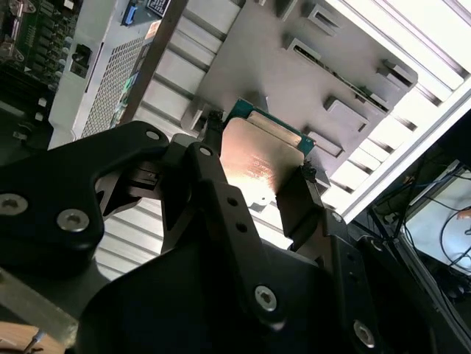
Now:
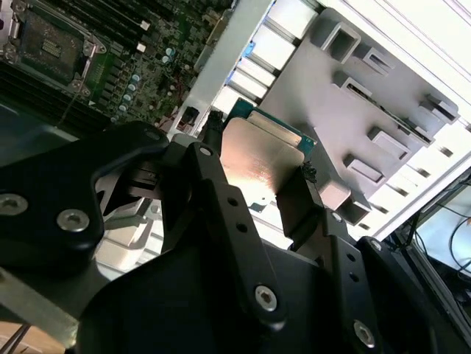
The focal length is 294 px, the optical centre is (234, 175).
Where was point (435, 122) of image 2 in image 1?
[394, 91]
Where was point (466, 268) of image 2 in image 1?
[457, 263]
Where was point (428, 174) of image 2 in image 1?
[392, 150]
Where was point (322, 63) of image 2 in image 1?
[269, 25]
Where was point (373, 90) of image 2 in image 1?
[323, 53]
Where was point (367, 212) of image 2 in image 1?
[326, 188]
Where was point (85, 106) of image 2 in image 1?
[20, 73]
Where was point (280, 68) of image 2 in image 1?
[224, 31]
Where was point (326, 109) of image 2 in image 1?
[277, 77]
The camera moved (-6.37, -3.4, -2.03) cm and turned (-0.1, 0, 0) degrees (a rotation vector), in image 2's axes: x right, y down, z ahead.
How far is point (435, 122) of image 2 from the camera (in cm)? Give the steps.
Same point in image 1: (394, 91)
Lens distortion: small
Without the rotation = (394, 91) rotated by (0.1, 0, 0) degrees = (394, 90)
Disparity in x = 394 - 435 = -41 px
Pixels from centre = 394 - 234 = 160 px
Depth = (focal length * move right - pixels from centre * move ahead) / disparity = (294 * (-6.37) - 160 * (-2.03)) / (-41) = (-1872.78 - (-324.8)) / (-41) = -1547.98 / (-41) = 37.8 cm
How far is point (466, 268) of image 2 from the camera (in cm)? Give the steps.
Same point in image 1: (457, 263)
Lens distortion: small
Without the rotation = (457, 263) rotated by (0.1, 0, 0) degrees = (457, 262)
Disparity in x = 457 - 466 = -9 px, too small to triangulate
Depth: about 154.3 cm
